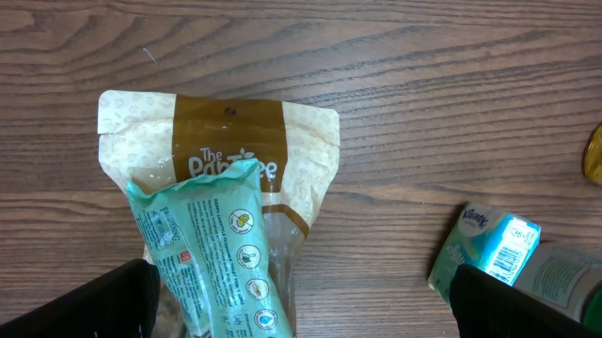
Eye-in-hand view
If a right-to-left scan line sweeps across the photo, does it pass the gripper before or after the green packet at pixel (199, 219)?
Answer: before
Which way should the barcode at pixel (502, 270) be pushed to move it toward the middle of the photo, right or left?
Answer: left
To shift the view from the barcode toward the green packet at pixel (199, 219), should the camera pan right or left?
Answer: left
